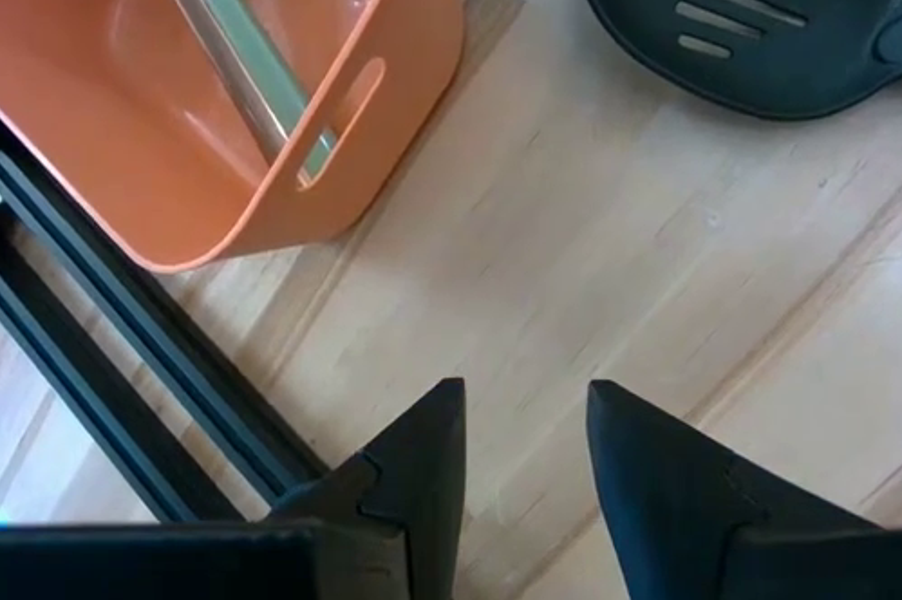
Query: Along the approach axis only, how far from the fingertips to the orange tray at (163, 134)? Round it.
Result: ~7 in
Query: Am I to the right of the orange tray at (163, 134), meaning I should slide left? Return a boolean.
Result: true
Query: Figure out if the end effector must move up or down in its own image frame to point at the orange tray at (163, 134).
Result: up
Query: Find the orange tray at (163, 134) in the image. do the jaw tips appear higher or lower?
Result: lower
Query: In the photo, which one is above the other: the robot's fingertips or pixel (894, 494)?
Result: the robot's fingertips
